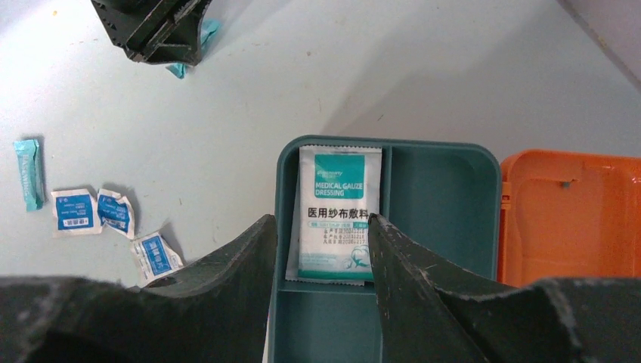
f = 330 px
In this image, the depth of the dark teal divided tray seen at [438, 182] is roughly 242 mm.
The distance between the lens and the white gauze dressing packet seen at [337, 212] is 235 mm.
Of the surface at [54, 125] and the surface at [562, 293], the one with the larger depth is the surface at [54, 125].
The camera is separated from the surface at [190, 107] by 352 mm.
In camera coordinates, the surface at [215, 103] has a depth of 352 mm.
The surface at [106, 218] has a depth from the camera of 345 mm.
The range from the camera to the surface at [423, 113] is 355 mm.
